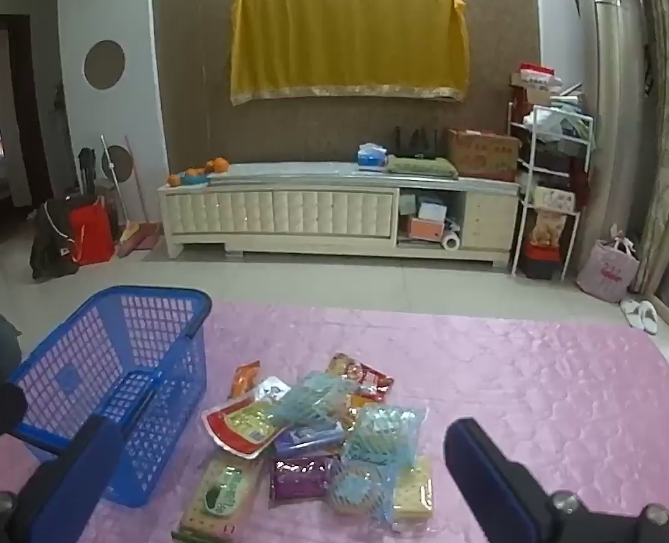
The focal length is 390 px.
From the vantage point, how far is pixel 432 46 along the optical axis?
5.070 ft

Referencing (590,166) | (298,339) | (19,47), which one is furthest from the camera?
(19,47)

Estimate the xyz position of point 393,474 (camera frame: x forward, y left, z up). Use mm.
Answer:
(324, -60, -186)

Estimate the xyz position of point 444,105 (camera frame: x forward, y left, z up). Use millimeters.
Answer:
(1696, -543, 801)

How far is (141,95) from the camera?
169.6 centimetres

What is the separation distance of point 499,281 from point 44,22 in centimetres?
359.3

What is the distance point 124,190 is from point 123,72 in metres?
0.68

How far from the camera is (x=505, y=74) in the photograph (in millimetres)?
1592

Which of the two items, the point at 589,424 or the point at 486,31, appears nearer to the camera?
the point at 589,424

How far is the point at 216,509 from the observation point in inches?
11.22

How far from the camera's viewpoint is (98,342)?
415 mm

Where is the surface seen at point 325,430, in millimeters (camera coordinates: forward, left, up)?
(374, 6, -163)

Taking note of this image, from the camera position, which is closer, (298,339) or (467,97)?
(298,339)

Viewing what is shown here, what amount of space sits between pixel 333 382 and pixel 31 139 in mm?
3416

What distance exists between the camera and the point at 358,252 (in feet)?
5.62

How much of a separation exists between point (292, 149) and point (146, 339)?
1573mm

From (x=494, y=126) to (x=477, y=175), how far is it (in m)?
0.36

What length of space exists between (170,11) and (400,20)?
113.2 cm

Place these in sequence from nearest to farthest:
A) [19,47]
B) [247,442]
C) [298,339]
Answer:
[247,442]
[298,339]
[19,47]

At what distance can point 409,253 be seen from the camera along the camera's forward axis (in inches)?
67.18

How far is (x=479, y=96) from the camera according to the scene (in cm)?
165.6

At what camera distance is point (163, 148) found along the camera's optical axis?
1.82m

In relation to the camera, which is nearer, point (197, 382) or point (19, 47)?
point (197, 382)
